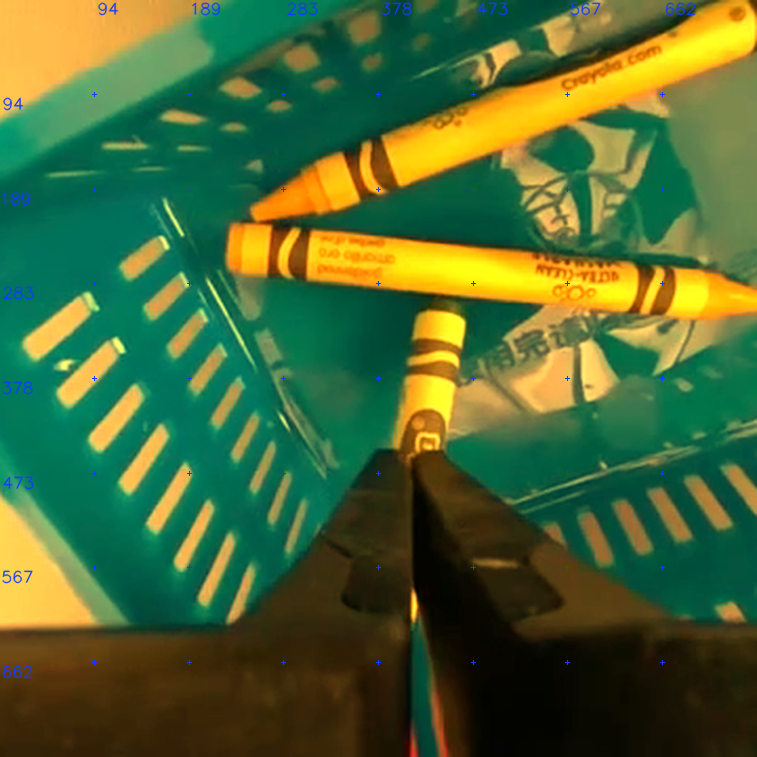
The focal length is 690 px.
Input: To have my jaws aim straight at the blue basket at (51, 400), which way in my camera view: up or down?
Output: up
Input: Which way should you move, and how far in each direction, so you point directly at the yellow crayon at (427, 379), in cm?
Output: right 0.4, then up 1.5
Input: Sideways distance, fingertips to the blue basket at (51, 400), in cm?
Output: left 4.4
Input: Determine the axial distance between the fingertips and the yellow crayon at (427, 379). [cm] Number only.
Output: 1.0
